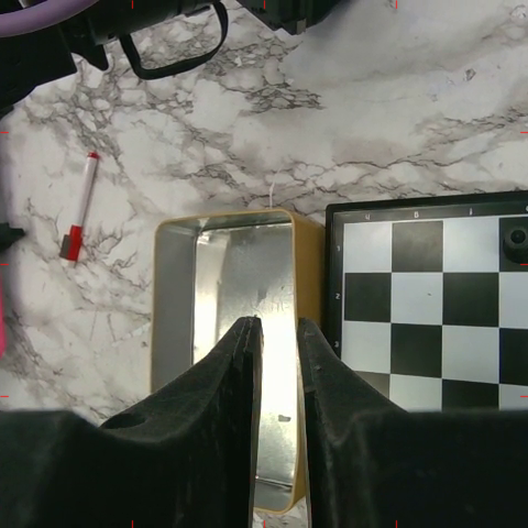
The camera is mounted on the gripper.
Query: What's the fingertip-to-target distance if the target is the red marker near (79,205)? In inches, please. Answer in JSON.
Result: {"result_in": 14.8}
